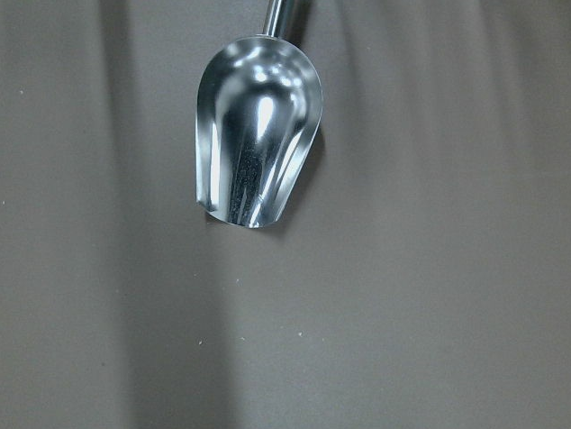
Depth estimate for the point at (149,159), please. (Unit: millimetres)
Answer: 355 millimetres
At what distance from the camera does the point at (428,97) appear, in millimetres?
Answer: 355 millimetres
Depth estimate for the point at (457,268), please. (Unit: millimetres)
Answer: 351 millimetres
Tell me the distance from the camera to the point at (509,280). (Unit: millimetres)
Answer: 350 millimetres
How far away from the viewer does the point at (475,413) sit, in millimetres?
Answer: 348 millimetres
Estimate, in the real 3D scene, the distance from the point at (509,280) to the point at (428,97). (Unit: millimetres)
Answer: 169 millimetres
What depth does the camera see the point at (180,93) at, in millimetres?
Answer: 357 millimetres
